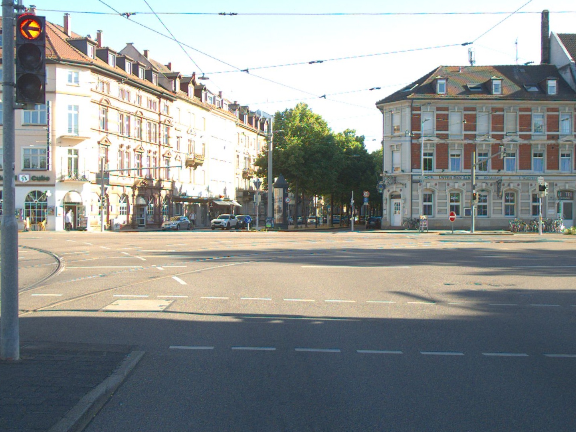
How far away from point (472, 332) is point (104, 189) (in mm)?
52709

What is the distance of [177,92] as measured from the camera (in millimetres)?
77856

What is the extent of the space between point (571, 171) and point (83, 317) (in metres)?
57.7

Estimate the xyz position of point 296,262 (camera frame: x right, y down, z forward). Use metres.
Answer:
(0.24, 1.22, 17.82)

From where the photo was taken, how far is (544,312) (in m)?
10.1

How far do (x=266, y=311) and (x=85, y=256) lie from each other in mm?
11577

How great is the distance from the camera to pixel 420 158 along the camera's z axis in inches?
2285

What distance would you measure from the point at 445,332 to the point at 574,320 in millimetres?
2381

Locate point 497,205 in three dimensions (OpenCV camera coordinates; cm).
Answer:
(1885, -87, 5832)

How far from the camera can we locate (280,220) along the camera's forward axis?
65088mm

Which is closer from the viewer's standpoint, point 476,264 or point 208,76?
point 476,264

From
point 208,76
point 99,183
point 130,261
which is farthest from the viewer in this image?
point 99,183

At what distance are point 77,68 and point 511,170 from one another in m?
40.1

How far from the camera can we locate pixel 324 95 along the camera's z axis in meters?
23.7

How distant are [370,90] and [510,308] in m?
13.7

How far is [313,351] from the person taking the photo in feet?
22.9

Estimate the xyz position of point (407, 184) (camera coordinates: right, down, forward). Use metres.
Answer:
(10.73, -2.71, 58.10)

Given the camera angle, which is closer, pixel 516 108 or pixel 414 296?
pixel 414 296

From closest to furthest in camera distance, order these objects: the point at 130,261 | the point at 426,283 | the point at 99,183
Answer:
1. the point at 426,283
2. the point at 130,261
3. the point at 99,183

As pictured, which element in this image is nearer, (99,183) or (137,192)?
(99,183)

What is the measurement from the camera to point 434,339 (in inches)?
307

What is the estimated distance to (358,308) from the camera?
998cm

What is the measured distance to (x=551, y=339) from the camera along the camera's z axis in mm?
7945
